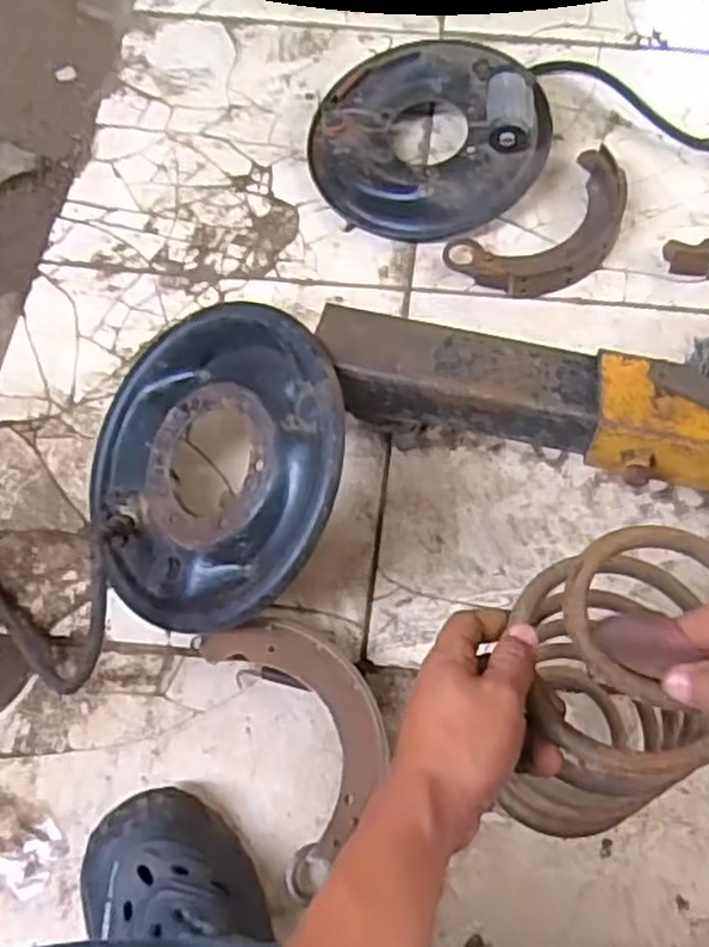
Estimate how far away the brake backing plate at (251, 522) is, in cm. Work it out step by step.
Opposite edges: (216, 304), (216, 631)
Actual size across the line of sight ≈ 27.5 cm
Size in pixels = 631 − 304 = 327 px
Focal length ≈ 820 px
Depth = focal length × actual size ÷ size in pixels = 820 × 27.5 ÷ 327 = 69.0 cm
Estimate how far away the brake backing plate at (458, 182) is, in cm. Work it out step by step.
Opposite edges: (306, 142), (552, 140)
Actual size across the line of sight ≈ 27.6 cm
Size in pixels = √((552 − 306)² + (142 − 140)²) = 246 px
Depth = focal length × actual size ÷ size in pixels = 820 × 27.6 ÷ 246 = 92.0 cm
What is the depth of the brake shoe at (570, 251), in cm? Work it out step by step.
Opposite edges: (447, 268), (613, 156)
Actual size across the line of sight ≈ 21.7 cm
Size in pixels = √((613 − 447)² + (268 − 156)²) = 200 px
Depth = focal length × actual size ÷ size in pixels = 820 × 21.7 ÷ 200 = 89.0 cm
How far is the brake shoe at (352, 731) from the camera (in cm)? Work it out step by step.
Opposite edges: (212, 633), (311, 901)
Actual size across the line of sight ≈ 23.6 cm
Size in pixels = √((311 − 212)² + (901 − 633)²) = 286 px
Depth = focal length × actual size ÷ size in pixels = 820 × 23.6 ÷ 286 = 67.7 cm
